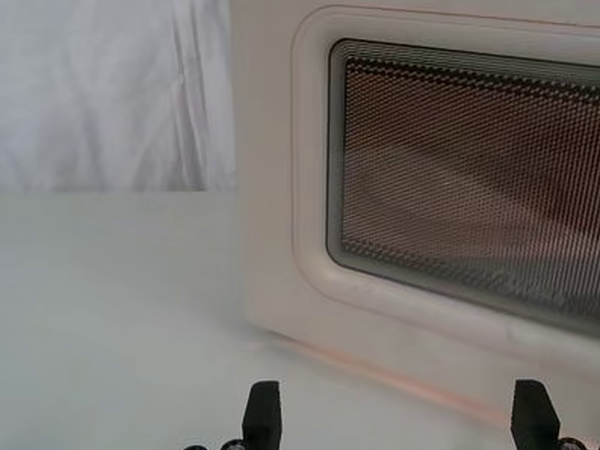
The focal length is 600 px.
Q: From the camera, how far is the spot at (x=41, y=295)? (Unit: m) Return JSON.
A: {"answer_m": 0.480}
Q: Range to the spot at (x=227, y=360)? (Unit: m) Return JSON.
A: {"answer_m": 0.403}
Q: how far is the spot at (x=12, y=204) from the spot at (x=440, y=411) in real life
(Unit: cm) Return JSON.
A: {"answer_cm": 47.5}
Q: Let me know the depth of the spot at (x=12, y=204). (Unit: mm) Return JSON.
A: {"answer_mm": 624}
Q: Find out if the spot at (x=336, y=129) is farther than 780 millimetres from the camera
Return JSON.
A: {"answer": false}
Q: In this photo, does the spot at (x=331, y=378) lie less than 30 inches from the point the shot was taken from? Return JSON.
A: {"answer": true}
